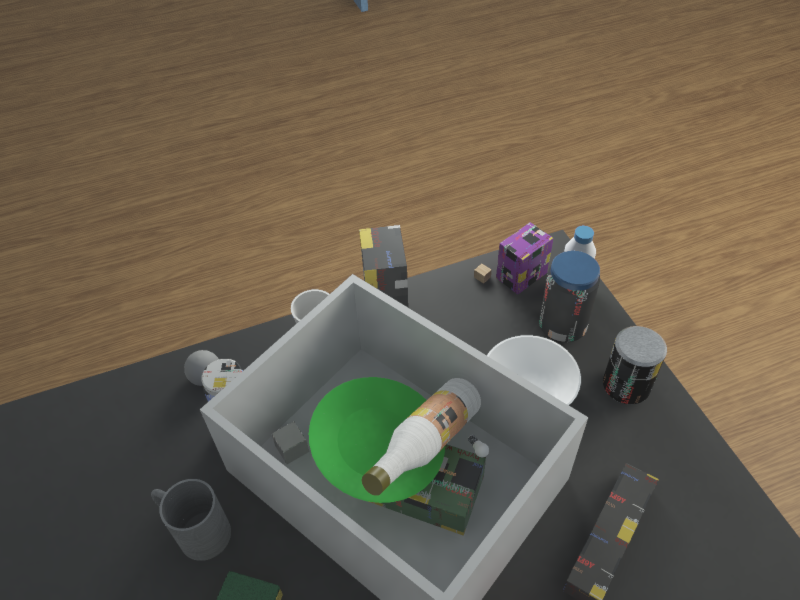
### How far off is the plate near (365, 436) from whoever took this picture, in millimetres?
Its depth is about 1024 mm.

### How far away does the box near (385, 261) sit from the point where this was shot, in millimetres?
Depth: 1141 mm.

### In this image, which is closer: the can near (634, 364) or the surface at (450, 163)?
Closer: the can near (634, 364)

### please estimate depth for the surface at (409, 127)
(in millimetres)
Estimated at 2755 mm.

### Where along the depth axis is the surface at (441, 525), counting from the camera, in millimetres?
It's about 1013 mm away.

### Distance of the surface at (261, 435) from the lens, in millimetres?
Roughly 1096 mm.

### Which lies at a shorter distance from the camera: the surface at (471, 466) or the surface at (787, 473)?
Should be the surface at (471, 466).

